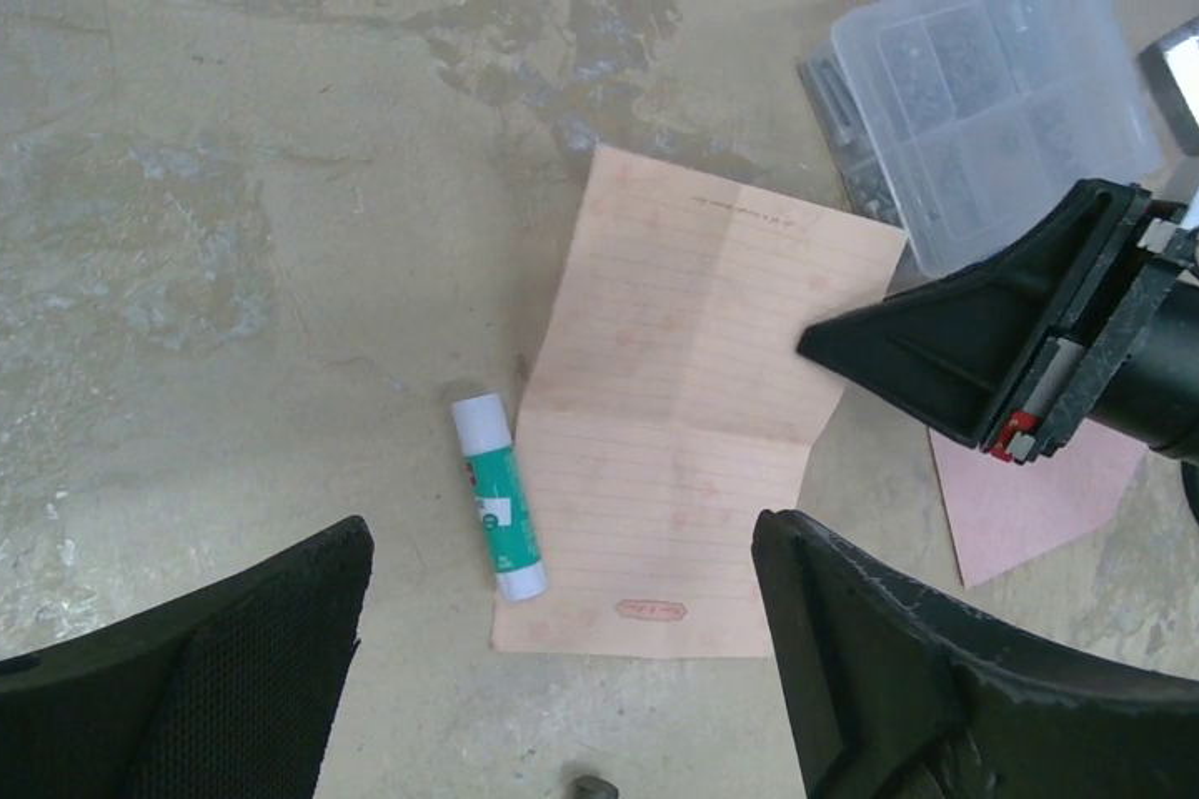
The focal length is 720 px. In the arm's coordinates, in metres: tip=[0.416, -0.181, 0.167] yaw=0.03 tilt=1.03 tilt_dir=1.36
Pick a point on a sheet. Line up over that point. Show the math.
Sheet: pixel (678, 406)
Spot straight below the gripper: (452, 513)
Gap right in the image ≈ 0.100 m
Gap up in the image ≈ 0.049 m
Image right, in the arm's axes = (cos(yaw), sin(yaw)) = (cos(0.03), sin(0.03)) = (1.000, 0.030)
Image up, in the arm's axes = (-sin(yaw), cos(yaw)) = (-0.030, 1.000)
Move = gap right · image right + gap up · image up = 0.100 · (1.000, 0.030) + 0.049 · (-0.030, 1.000) = (0.099, 0.052) m
Goal = tip + move = (0.416, -0.181) + (0.099, 0.052) = (0.515, -0.129) m
Length of the move = √(0.099² + 0.052²) = 0.112 m
Lined up before moving (within 0.02 m)? 0.112 ≥ 0.02, so no
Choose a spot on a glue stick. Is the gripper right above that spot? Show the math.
Glue stick: pixel (482, 428)
Spot straight below the gripper: (452, 513)
Gap right in the image ≈ 0.007 m
Gap up in the image ≈ 0.033 m
Image right, in the arm's axes = (cos(yaw), sin(yaw)) = (cos(0.03), sin(0.03)) = (1.000, 0.030)
Image up, in the arm's axes = (-sin(yaw), cos(yaw)) = (-0.030, 1.000)
Move = gap right · image right + gap up · image up = 0.007 · (1.000, 0.030) + 0.033 · (-0.030, 1.000) = (0.006, 0.033) m
Goal = tip + move = (0.416, -0.181) + (0.006, 0.033) = (0.422, -0.148) m
Length of the move = √(0.006² + 0.033²) = 0.034 m
Lined up (within 0.02 m)? 0.034 ≥ 0.02, so no
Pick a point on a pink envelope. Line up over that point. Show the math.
Pink envelope: pixel (1021, 508)
Spot straight below the gripper: (452, 513)
Gap right in the image ≈ 0.328 m
Gap up in the image ≈ 0.003 m
Image right, in the arm's axes = (cos(yaw), sin(yaw)) = (cos(0.03), sin(0.03)) = (1.000, 0.030)
Image up, in the arm's axes = (-sin(yaw), cos(yaw)) = (-0.030, 1.000)
Move = gap right · image right + gap up · image up = 0.328 · (1.000, 0.030) + 0.003 · (-0.030, 1.000) = (0.328, 0.013) m
Goal = tip + move = (0.416, -0.181) + (0.328, 0.013) = (0.744, -0.168) m
Length of the move = √(0.328² + 0.013²) = 0.328 m
Lined up before moving (within 0.02 m)? 0.328 ≥ 0.02, so no
